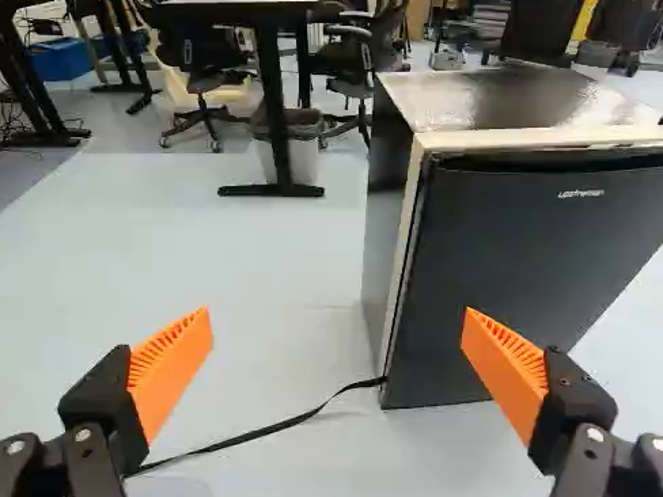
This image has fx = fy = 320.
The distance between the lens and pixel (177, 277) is 1.33 m.
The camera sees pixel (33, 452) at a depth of 0.10 m.
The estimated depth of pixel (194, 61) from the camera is 1.71 m.
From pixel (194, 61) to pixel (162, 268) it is 1.12 m.
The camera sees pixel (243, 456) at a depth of 0.87 m.
